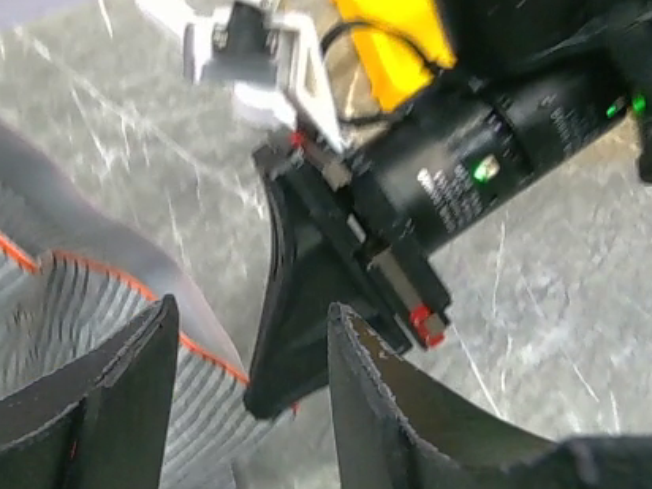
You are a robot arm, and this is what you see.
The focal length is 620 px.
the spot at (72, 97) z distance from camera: 53.5 cm
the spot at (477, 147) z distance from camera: 24.5 cm
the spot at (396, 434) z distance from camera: 7.4 cm
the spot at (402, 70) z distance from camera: 62.8 cm
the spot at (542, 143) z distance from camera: 24.8 cm
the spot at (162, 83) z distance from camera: 56.3 cm
